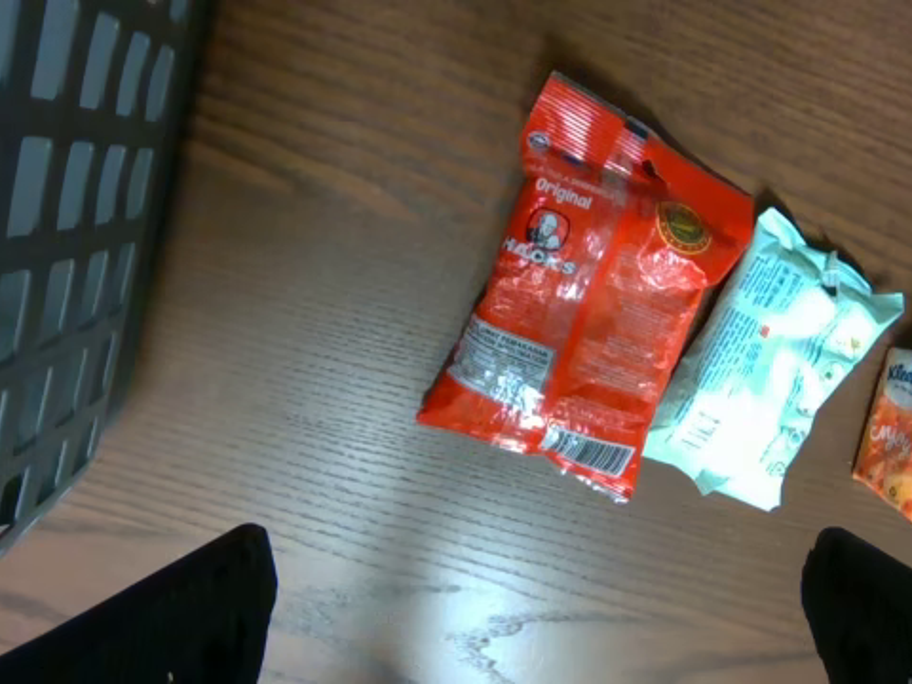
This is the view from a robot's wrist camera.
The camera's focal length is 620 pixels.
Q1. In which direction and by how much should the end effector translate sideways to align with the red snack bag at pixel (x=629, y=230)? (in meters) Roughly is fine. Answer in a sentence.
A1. Centering the tool tip on the red snack bag at pixel (x=629, y=230) calls for a sideways translation of 0.04 m right.

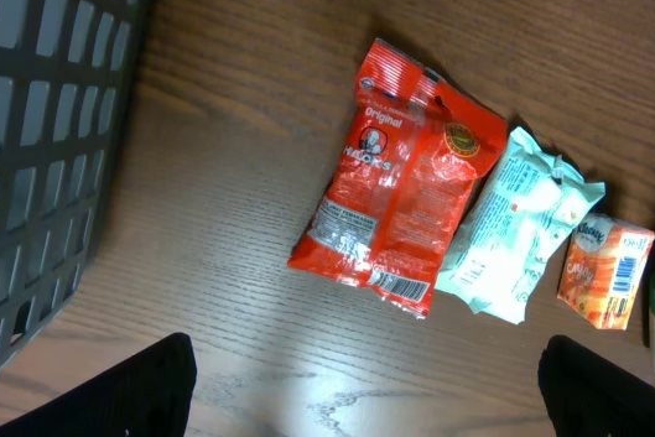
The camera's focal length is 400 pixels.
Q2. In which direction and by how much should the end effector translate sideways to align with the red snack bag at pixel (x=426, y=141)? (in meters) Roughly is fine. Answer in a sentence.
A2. Centering the tool tip on the red snack bag at pixel (x=426, y=141) calls for a sideways translation of 0.04 m right.

